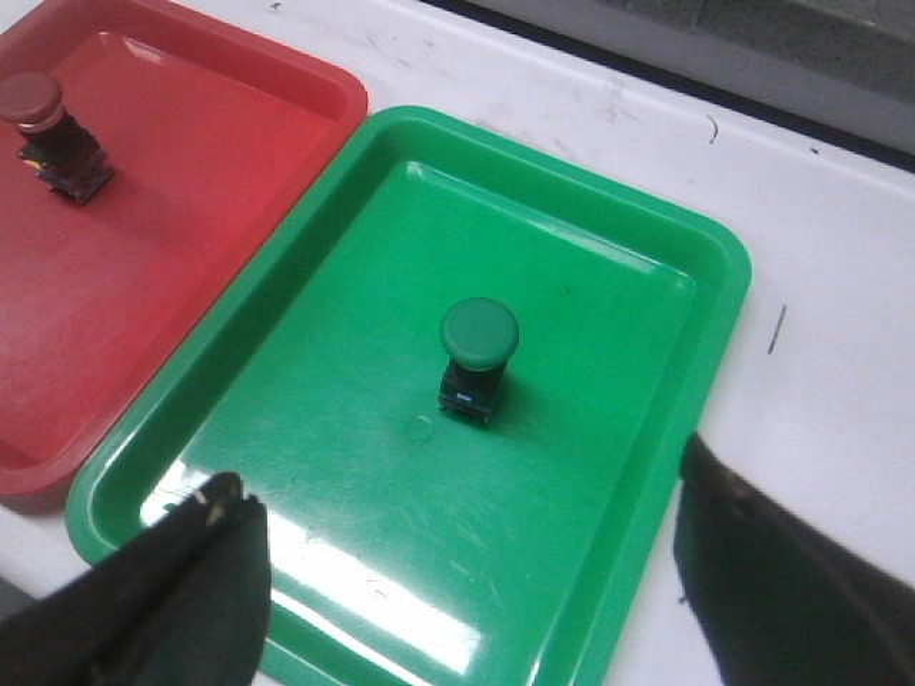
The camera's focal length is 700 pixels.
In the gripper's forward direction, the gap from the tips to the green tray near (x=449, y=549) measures 194 millimetres.
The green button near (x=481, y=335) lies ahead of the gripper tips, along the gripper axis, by 210 millimetres.
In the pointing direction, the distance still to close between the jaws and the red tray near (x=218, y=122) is 410 millimetres.
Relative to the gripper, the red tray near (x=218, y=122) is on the left.
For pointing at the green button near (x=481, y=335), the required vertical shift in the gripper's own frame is down.
